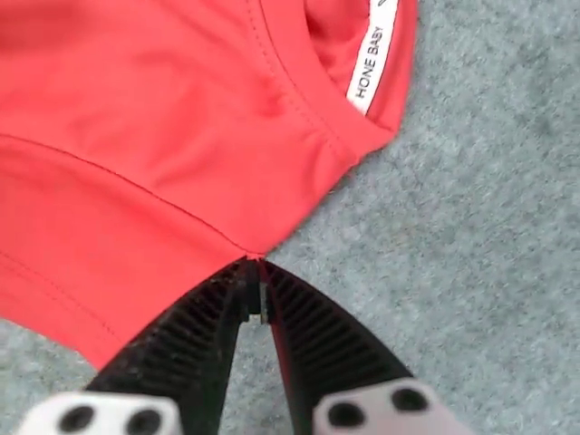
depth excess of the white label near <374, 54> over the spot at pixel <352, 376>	7.6 centimetres.
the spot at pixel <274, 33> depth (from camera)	15.7 centimetres.
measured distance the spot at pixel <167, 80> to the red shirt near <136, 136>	2.6 centimetres.
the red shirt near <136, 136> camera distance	16.7 centimetres.
